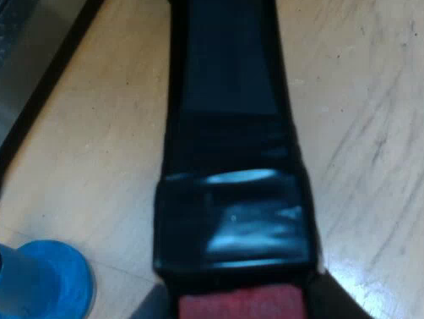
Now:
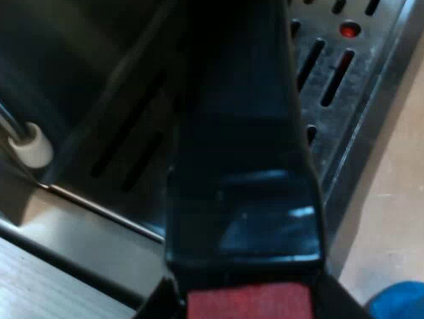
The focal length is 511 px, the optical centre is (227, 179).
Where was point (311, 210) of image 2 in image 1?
moved
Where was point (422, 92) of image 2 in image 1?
[108, 48]
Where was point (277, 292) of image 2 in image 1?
moved
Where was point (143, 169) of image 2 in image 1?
out of view
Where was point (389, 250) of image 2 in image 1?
[45, 212]
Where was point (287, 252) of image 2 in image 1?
on the gripper
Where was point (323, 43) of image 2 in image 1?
out of view
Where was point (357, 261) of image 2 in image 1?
[13, 225]
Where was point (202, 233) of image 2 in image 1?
moved
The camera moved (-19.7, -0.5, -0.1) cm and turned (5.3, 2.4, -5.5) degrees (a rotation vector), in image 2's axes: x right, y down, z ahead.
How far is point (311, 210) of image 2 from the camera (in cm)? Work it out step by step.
Match in image 1: it moved, so can't triangulate
Depth ≈ 8.3 cm
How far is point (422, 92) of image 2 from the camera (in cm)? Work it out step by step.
Match in image 1: (108, 48)
Lens distortion: small
Without the rotation = (108, 48) rotated by (-5.3, -2.4, 5.5) degrees = (99, 85)
Parallax in x = 99 − 422 = -323 px
Pixels from centre = 99 − 227 = -128 px
Depth = (focal length × move right − pixels from centre × move ahead) / parallax = (511 × (-19.7) − (-128) × (-0.1)) / (-323) = (-10066.7 − 12.8) / (-323) = -10079.5 / (-323) = 31.2 cm
